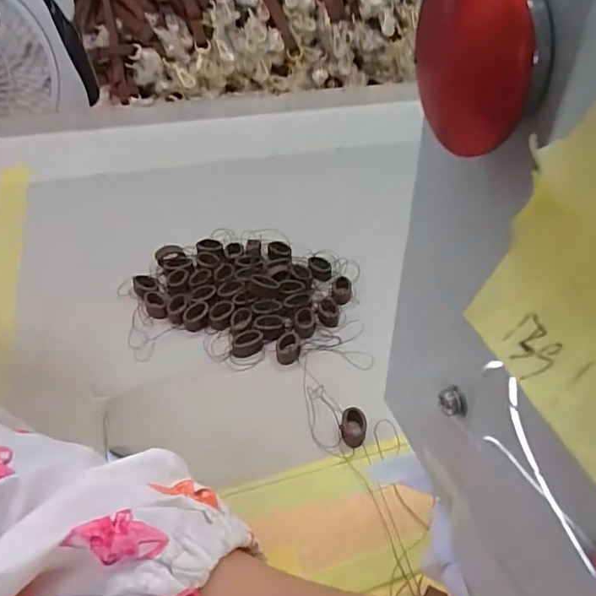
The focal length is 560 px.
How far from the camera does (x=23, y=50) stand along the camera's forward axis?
0.644m

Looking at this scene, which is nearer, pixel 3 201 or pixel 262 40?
pixel 3 201

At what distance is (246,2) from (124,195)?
0.497 meters

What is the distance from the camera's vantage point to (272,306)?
38.6 centimetres

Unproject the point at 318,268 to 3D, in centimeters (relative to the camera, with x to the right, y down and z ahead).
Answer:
(1.6, -2.1, 42.2)

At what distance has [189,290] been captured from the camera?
0.398m

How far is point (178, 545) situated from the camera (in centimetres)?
18.7

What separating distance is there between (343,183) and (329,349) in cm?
31.3

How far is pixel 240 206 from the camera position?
25.04 inches

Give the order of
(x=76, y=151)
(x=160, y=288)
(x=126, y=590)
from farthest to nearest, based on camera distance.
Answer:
(x=76, y=151) → (x=160, y=288) → (x=126, y=590)

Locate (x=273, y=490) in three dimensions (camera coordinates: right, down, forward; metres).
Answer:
(-0.013, 0.099, 0.284)

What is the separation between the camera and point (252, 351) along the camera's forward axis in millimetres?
360

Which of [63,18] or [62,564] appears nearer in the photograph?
[62,564]

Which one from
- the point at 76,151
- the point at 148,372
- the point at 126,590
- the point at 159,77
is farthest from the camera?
the point at 159,77

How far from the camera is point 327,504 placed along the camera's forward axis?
278 millimetres

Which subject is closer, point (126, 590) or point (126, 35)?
point (126, 590)

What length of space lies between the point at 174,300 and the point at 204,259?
0.047 metres

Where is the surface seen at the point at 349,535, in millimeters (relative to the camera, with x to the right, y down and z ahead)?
(25, 114, 262)

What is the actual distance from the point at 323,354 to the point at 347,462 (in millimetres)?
83

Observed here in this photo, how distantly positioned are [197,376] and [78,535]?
0.522 ft

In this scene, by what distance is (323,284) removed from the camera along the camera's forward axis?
0.413 metres

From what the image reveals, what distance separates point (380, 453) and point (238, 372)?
102mm

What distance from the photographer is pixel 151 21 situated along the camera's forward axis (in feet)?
2.865
